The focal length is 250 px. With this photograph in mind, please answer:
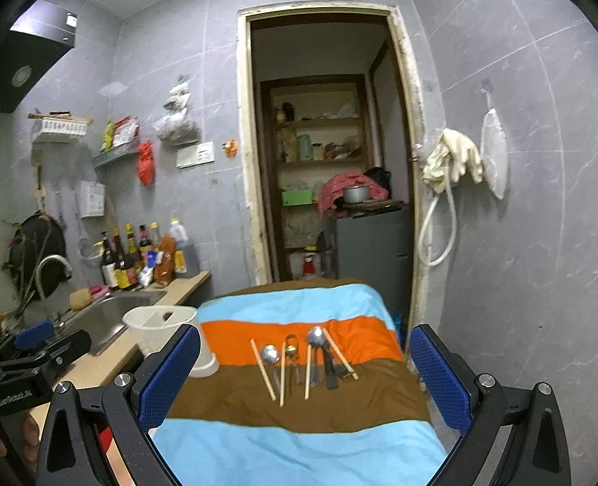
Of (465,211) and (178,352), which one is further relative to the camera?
(465,211)

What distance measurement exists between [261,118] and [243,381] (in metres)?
2.177

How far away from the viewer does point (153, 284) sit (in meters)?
0.910

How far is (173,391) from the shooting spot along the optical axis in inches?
2.88

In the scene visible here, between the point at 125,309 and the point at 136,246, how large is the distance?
0.322 meters

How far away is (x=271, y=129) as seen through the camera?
2.071 m

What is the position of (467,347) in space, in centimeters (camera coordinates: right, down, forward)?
(67.9, 41.2, 76.3)

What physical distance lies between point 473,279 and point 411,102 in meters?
0.766

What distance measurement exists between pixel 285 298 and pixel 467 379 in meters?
0.639

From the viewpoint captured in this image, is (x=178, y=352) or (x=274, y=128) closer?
(x=178, y=352)

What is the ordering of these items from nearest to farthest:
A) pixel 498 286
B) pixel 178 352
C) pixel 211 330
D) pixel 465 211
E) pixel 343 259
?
1. pixel 178 352
2. pixel 211 330
3. pixel 498 286
4. pixel 465 211
5. pixel 343 259

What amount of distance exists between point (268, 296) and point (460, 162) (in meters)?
0.738

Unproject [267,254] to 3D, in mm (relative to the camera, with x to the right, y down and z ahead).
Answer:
(-137, 50, 1087)

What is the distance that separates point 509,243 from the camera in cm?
54.3

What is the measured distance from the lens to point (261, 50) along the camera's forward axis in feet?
5.901

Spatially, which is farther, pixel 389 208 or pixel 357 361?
pixel 389 208

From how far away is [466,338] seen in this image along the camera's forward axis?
0.783 meters

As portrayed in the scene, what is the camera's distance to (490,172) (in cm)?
54.3

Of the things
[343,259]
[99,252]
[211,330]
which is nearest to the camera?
[211,330]

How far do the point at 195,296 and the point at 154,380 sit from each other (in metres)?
1.121

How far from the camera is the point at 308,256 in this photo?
2.011 metres

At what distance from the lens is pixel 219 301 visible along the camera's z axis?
695mm

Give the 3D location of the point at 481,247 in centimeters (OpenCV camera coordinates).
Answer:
(64.1, 0.6, 70.1)
